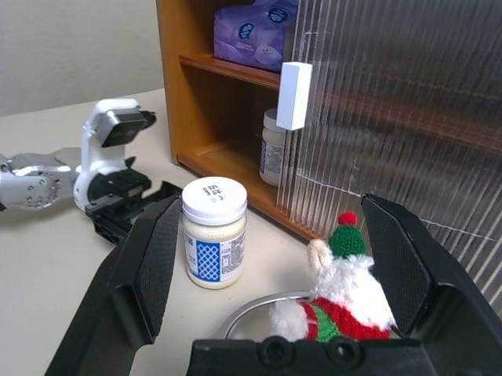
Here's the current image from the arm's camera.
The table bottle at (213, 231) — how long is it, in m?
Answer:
Roughly 0.10 meters.
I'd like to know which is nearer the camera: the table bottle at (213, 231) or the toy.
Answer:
Looks like the toy.
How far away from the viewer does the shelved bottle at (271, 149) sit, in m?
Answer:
0.36 meters.
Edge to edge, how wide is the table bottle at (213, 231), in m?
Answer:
Probably around 0.05 meters.
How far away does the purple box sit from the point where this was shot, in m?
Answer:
Its depth is about 0.33 meters.
